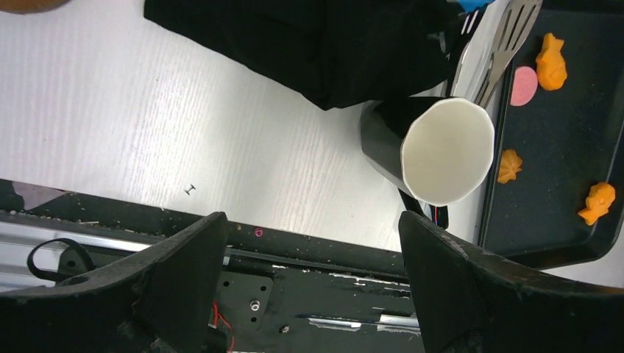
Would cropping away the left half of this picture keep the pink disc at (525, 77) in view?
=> yes
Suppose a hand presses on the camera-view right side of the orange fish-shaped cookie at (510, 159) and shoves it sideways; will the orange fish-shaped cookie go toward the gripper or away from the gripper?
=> toward the gripper
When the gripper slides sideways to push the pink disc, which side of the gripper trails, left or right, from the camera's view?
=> left
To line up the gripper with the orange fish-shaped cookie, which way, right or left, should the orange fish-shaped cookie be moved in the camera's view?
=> left
